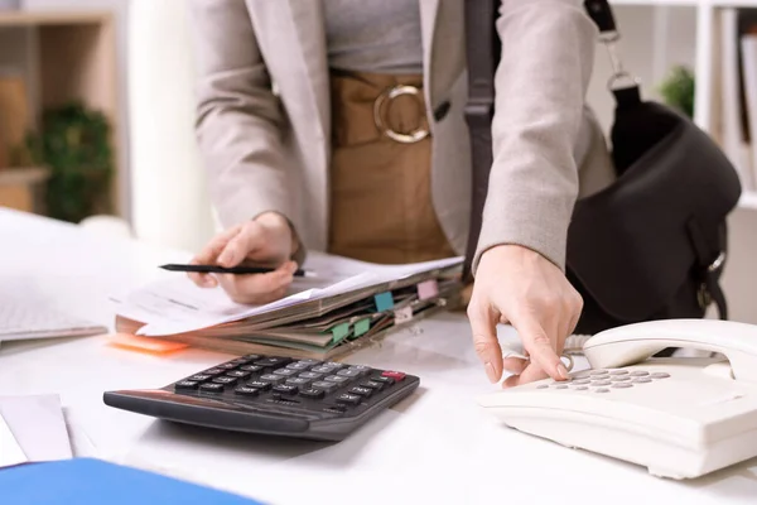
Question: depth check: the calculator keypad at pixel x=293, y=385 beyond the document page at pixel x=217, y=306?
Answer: No.

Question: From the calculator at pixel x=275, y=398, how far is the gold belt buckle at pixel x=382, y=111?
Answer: Approx. 48.3 centimetres.

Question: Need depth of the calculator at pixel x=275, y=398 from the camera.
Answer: Approx. 110.1 centimetres.

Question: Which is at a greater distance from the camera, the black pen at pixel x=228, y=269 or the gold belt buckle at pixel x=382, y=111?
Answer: The gold belt buckle.

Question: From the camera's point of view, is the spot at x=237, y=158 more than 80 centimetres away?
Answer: Yes.

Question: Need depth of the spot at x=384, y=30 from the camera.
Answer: Approx. 149.7 centimetres.

